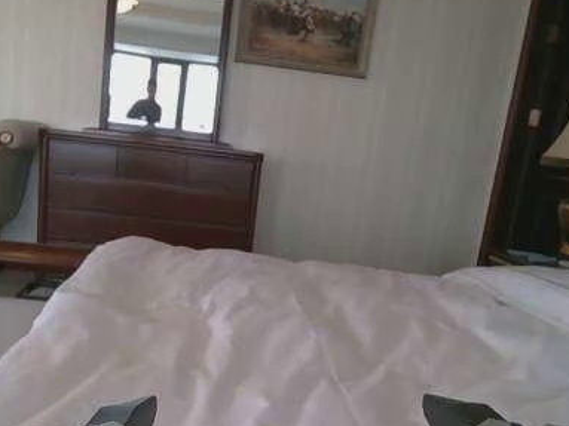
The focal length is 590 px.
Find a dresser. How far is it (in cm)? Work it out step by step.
Location: (110, 184)
Edge pixels: (41, 186), (257, 193)
Apparent size = √((257 − 41)² + (193 − 186)²) = 216 px
Actual size ≈ 113.2 cm
Depth = focal length × actual size ÷ apparent size = 590 × 113.2 ÷ 216 = 309.2 cm
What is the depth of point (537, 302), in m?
1.470
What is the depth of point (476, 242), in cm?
389.3
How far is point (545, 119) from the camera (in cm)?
353.1
